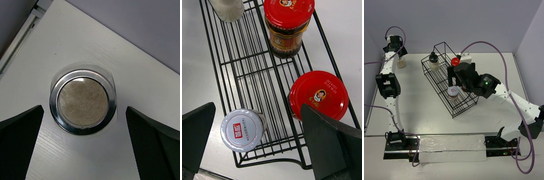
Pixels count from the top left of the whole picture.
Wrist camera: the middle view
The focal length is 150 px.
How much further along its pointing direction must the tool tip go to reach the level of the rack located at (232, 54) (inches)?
12 inches more.

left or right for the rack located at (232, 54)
That's left.

